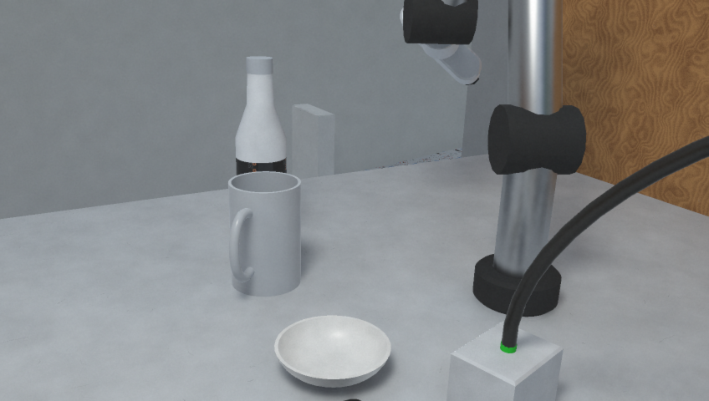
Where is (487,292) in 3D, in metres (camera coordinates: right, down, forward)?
(0.137, 0.095, 0.644)

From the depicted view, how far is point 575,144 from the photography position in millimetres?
589

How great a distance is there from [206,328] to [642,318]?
1.433 ft

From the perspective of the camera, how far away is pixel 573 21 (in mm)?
1106

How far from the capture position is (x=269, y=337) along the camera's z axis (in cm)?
58.6

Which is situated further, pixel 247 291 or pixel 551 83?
pixel 247 291

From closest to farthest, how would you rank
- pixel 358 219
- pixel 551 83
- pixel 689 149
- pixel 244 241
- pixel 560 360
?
pixel 689 149 → pixel 560 360 → pixel 551 83 → pixel 244 241 → pixel 358 219

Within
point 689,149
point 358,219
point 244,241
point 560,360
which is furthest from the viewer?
point 358,219

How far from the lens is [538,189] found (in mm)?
608

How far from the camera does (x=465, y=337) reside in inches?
23.53

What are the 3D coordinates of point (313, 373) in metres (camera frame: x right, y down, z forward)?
(-0.035, 0.145, 0.528)

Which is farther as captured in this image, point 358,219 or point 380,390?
point 358,219

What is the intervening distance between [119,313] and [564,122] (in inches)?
18.45

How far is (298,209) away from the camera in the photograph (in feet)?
2.152

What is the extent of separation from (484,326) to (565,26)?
2.338 ft

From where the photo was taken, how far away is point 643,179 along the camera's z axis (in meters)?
0.376

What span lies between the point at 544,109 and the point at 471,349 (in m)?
0.248

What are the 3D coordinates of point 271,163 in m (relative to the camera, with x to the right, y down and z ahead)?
(-0.097, -0.043, 0.729)

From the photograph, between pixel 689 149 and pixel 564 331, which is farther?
pixel 564 331

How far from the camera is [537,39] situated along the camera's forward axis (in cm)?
59.3

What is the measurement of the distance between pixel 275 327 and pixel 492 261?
24.3 centimetres

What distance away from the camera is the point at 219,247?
77.8 cm

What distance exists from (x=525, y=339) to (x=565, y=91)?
76.0 cm
